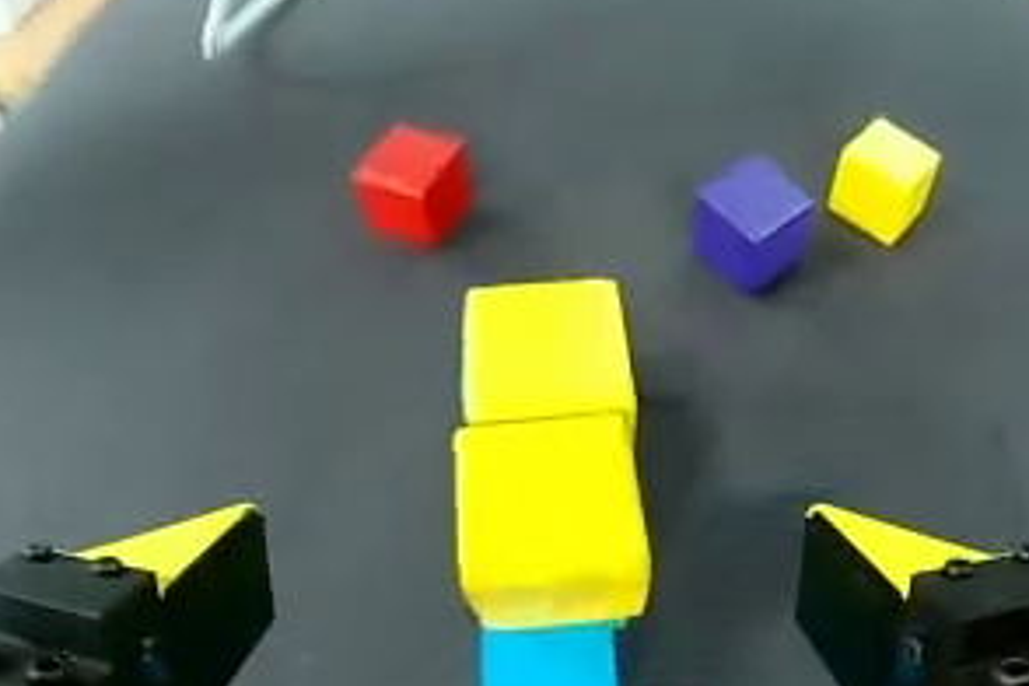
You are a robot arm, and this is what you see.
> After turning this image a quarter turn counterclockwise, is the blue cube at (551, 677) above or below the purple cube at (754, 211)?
Below
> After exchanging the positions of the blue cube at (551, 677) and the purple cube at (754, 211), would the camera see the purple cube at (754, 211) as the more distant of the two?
No
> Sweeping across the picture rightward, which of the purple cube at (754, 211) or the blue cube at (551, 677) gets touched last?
The purple cube
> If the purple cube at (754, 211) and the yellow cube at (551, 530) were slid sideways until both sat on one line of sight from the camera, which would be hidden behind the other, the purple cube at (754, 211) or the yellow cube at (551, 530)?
The purple cube
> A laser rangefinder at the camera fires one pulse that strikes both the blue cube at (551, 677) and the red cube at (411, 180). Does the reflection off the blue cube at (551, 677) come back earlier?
Yes
